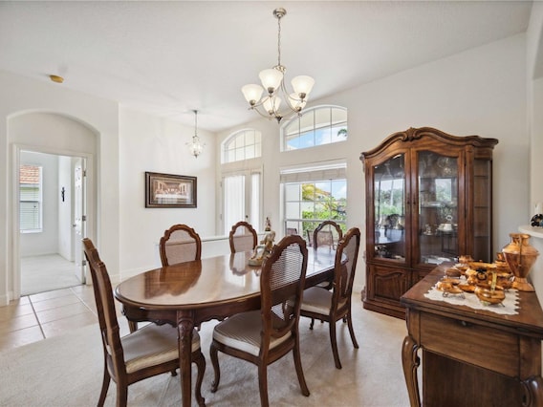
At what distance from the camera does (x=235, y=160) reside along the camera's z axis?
5688 mm

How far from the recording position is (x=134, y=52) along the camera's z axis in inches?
113

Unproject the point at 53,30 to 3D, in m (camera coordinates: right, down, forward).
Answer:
(-2.02, -1.61, 2.52)

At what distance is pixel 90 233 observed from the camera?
4.23 m

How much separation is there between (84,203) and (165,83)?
2.30 metres

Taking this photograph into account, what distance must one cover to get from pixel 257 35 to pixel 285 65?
2.01 ft

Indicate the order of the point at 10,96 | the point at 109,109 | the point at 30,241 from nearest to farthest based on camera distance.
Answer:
1. the point at 10,96
2. the point at 109,109
3. the point at 30,241

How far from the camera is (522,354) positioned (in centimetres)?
101

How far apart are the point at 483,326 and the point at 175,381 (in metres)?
1.88

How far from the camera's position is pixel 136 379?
4.64 ft

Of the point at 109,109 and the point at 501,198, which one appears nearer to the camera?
the point at 501,198

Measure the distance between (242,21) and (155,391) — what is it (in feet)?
9.69

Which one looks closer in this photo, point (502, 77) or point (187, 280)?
point (187, 280)

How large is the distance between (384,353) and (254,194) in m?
3.56

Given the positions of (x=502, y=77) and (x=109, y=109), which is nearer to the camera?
(x=502, y=77)

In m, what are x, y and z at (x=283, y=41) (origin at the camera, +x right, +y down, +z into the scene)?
(0.12, -1.61, 2.66)

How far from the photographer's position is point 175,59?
9.93ft

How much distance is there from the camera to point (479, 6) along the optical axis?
2.18 metres

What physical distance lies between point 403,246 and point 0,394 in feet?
11.5

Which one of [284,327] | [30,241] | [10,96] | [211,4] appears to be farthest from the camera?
[30,241]

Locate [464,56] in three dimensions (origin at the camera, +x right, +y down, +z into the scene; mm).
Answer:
(2066, -1573, 2846)

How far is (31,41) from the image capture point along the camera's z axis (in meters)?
2.71

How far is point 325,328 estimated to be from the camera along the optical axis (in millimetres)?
2691
